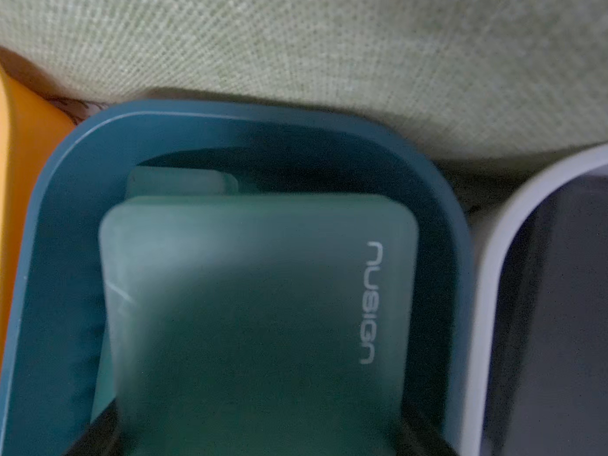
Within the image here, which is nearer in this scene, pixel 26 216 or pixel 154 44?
pixel 154 44

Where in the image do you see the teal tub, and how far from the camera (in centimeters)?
(61, 176), 10.8 centimeters

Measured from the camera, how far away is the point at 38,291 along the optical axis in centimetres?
10.8

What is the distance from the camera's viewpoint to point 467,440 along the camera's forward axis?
99 mm

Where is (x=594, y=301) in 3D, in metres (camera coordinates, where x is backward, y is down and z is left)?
(-0.113, 0.023, -0.094)

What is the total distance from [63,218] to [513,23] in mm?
157

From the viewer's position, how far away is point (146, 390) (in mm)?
62

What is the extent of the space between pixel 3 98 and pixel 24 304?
8.2 centimetres

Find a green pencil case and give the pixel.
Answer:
(251,312)

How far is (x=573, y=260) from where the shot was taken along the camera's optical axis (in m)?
0.114

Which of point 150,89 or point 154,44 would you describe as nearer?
point 154,44

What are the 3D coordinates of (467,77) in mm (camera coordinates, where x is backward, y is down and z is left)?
(-81, -35, -40)

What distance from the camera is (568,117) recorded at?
0.303ft

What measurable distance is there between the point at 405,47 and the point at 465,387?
9.4cm

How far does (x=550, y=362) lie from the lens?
112 mm

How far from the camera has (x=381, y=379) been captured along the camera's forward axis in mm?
78

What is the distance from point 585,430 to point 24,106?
24.7 cm

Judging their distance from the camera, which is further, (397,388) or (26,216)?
(26,216)

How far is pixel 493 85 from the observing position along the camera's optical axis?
0.083m
